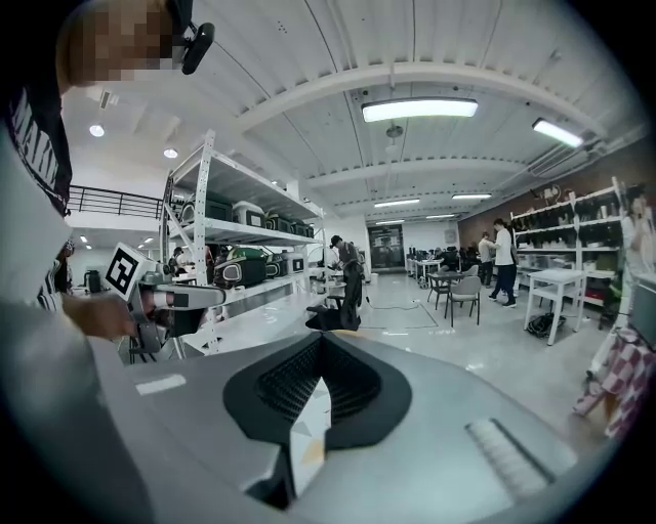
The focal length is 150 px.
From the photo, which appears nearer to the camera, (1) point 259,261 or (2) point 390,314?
(1) point 259,261

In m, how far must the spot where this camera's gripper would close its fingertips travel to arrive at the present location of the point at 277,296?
4.998

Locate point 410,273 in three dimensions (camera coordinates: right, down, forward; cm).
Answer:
(305.4, 53.8, 522.7)

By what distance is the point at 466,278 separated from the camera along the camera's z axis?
1721 millimetres

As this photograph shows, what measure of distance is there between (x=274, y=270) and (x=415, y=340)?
1956 millimetres

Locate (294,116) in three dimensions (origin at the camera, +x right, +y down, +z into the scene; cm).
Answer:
(-38.2, -172.4, 145.6)

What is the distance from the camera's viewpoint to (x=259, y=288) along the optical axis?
1027 millimetres

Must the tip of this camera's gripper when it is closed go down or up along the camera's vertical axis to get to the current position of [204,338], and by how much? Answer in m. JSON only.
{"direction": "down", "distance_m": 0.525}

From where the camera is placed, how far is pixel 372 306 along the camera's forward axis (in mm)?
3260

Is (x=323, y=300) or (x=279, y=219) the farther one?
(x=323, y=300)

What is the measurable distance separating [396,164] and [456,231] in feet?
12.505

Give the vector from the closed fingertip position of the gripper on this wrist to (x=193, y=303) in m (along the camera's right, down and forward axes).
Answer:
(-0.199, 0.016, 0.085)

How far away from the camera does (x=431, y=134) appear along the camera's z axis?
1.680 m

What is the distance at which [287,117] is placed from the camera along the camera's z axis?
1453mm

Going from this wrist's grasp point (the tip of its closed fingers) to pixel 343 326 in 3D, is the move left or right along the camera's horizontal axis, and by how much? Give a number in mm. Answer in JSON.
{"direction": "right", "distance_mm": 181}

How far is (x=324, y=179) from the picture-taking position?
120.14 inches

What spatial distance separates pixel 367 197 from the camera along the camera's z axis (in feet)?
14.427

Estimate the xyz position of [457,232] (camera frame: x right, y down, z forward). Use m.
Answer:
(4.560, -0.913, 4.420)

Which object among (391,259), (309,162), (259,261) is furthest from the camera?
(391,259)

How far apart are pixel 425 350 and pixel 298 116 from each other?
3.190 meters

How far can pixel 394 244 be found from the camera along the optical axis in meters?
5.097

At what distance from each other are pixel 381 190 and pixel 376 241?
1846mm

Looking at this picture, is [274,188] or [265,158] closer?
[274,188]

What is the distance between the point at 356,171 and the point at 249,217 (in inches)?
99.22

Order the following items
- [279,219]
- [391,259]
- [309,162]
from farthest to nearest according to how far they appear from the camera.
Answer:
1. [391,259]
2. [309,162]
3. [279,219]

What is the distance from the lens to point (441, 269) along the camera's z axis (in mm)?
4188

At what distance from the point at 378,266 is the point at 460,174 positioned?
3.679 m
